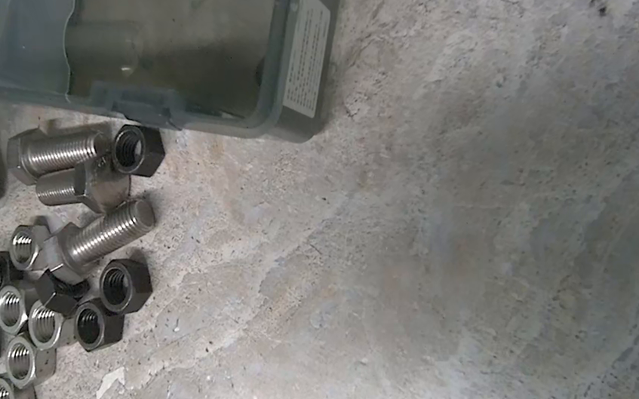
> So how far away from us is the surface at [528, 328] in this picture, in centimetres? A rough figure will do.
16 cm
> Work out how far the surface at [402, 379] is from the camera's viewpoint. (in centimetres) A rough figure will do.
18 cm
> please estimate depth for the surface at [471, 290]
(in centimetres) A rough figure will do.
17 cm
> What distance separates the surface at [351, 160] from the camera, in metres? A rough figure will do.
0.19 m
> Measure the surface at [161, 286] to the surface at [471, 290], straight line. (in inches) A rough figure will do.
5 in
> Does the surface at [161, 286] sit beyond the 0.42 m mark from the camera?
No
